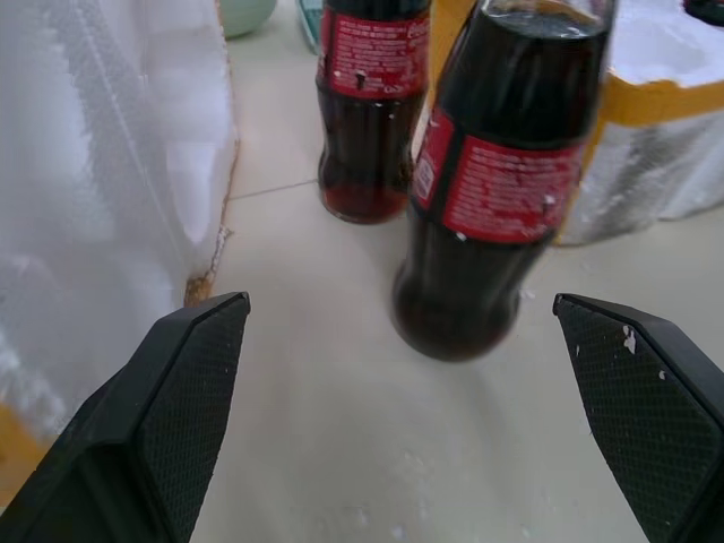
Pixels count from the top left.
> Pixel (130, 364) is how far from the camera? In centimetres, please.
6.7cm.
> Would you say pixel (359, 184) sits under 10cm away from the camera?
Nope.
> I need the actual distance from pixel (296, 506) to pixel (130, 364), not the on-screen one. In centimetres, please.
12.0cm.
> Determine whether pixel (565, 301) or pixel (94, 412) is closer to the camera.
Pixel (94, 412).
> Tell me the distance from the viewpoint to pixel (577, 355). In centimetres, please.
9.4cm.
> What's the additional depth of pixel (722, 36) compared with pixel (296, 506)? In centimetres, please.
5.6cm.
